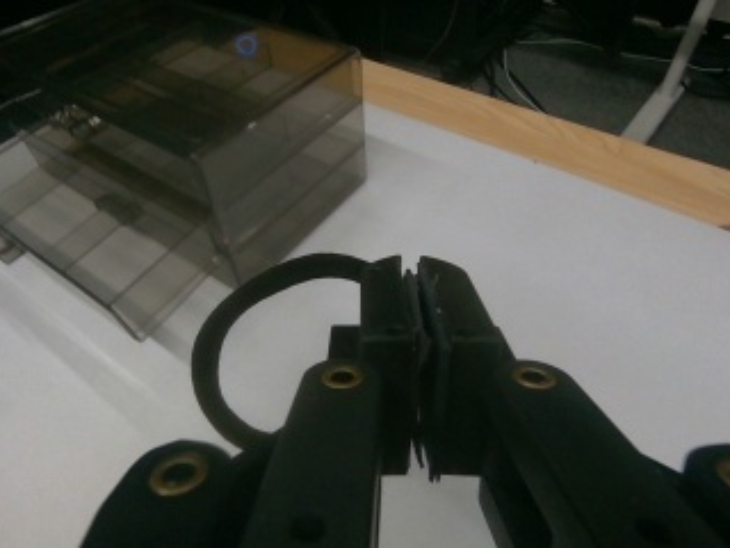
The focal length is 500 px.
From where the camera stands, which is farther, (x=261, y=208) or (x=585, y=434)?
(x=261, y=208)

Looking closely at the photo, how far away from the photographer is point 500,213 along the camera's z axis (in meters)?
0.353

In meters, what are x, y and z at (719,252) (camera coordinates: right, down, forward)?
(0.230, -0.014, 0.322)

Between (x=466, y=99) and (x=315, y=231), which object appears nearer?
(x=315, y=231)

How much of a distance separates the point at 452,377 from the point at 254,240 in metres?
0.237

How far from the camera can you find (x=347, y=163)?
349 millimetres

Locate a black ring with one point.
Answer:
(229, 343)

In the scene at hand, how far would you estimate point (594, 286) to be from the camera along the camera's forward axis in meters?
0.309

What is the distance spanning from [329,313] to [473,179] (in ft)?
0.528

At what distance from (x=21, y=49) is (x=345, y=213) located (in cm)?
24.4

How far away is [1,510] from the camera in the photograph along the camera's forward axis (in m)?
0.235

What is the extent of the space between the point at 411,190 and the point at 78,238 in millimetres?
245

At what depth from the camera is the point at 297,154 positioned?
29.8 centimetres

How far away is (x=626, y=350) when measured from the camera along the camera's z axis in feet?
0.916

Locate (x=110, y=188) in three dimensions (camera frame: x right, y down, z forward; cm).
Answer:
(-17.2, -5.8, 33.3)

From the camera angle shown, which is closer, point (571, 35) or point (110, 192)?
point (110, 192)

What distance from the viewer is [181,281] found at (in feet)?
0.889

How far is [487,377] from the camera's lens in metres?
0.077
